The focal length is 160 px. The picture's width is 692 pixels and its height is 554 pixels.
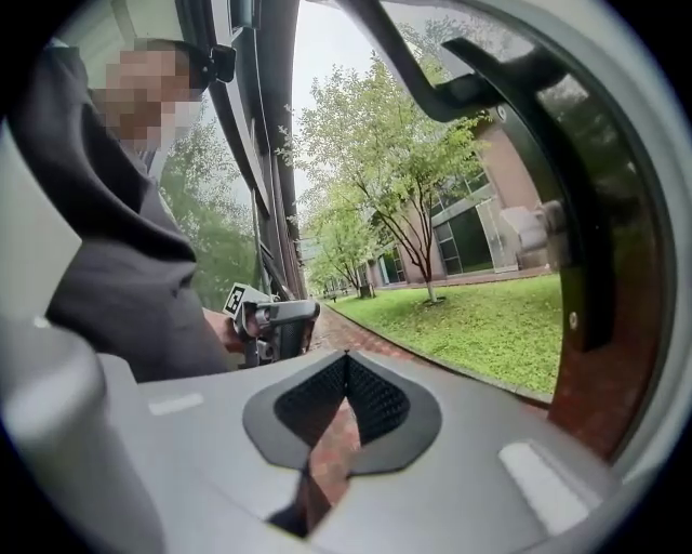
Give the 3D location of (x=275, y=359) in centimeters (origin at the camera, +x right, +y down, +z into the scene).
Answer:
(-11.2, 13.2, 22.5)

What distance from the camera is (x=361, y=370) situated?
0.279 ft

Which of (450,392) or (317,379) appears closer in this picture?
(450,392)

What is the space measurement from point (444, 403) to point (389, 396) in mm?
26

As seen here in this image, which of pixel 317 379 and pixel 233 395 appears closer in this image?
pixel 233 395

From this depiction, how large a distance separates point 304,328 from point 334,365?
17.1 centimetres

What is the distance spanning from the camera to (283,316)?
0.232 m

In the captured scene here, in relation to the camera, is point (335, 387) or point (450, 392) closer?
point (450, 392)

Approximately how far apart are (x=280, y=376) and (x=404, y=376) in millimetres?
60

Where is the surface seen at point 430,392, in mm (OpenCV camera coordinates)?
(36, 50, 57)

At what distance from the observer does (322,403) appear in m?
0.080

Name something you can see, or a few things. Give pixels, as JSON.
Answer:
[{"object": "handle", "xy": [475, 81]}]

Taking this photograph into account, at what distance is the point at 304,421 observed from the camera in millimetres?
67

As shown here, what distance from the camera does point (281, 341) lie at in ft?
0.759

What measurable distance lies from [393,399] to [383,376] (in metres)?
0.012

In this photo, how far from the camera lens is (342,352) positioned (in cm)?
9.6

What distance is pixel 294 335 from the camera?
23.8cm

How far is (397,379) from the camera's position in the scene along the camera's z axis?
0.223ft
